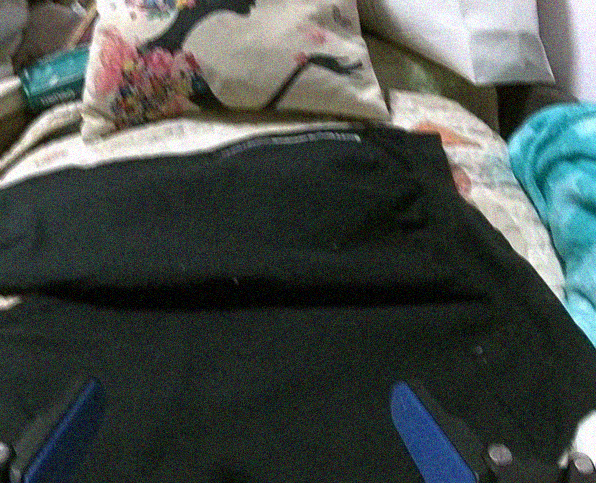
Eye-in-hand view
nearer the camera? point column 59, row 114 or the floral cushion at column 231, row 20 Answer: floral cushion at column 231, row 20
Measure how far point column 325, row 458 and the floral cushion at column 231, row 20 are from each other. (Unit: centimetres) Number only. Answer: 38.9
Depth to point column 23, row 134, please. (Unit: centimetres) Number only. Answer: 39.6
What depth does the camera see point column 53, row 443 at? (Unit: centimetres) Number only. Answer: 5.9
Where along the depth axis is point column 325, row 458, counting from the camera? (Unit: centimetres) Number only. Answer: 13.9
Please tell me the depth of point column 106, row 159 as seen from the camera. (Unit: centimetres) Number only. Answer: 32.6
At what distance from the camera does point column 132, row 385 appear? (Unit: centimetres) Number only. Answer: 15.8
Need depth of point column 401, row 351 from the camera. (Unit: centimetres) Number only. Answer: 17.9
